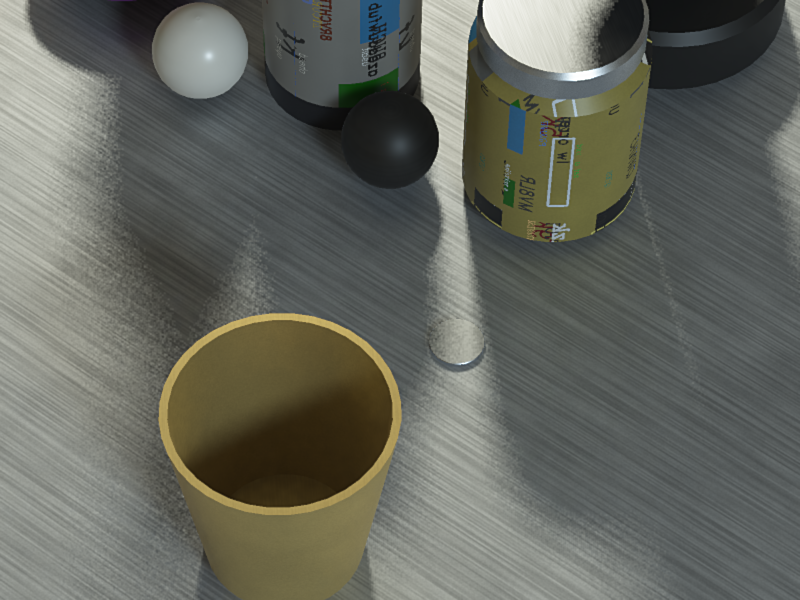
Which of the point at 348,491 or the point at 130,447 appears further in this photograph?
the point at 130,447

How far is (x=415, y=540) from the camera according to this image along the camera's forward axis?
1.065m

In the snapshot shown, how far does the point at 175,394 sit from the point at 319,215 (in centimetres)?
17.2

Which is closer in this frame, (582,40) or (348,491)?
(348,491)

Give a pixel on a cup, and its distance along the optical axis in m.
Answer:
[281,448], 1.066 m

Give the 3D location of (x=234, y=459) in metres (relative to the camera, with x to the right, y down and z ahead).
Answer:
(-0.062, 0.059, 1.060)

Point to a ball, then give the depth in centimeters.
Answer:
(390, 139), 113.2 centimeters

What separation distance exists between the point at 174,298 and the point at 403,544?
5.70 inches

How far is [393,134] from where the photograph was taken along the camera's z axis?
1.132 m

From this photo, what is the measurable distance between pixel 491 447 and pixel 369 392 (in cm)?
8.7

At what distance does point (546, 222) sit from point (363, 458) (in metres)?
0.144

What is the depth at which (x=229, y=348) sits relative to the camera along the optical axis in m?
1.020

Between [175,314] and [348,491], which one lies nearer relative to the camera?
[348,491]

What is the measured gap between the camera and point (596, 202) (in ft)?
3.696

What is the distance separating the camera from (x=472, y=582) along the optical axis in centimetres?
105.5

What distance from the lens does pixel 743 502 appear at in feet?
3.532

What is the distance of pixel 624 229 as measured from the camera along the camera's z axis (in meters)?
1.152

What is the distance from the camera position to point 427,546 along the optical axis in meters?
1.063

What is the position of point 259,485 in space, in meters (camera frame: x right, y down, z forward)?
(-0.053, 0.070, 1.073)
